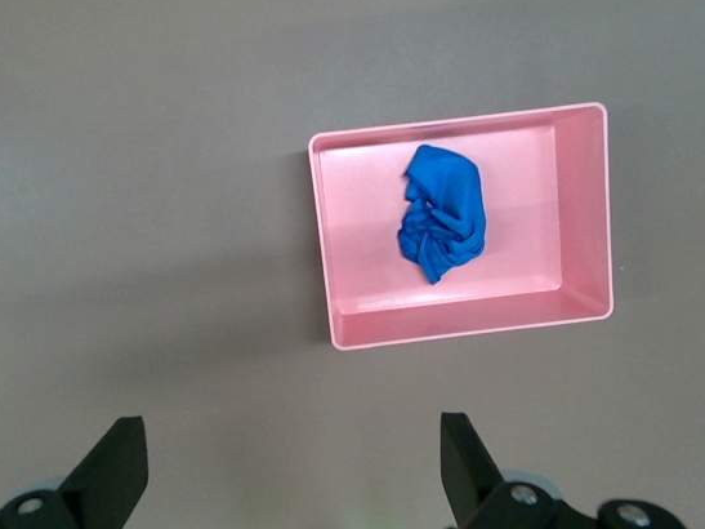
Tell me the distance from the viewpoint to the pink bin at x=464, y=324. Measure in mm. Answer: 594 millimeters.
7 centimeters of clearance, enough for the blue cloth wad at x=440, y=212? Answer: nope
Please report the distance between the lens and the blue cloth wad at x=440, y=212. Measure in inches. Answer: 23.5 inches.
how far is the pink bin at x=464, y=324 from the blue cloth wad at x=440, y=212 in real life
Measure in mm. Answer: I'd say 137 millimeters.
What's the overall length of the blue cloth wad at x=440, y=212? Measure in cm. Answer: It's 16.3 centimeters long.
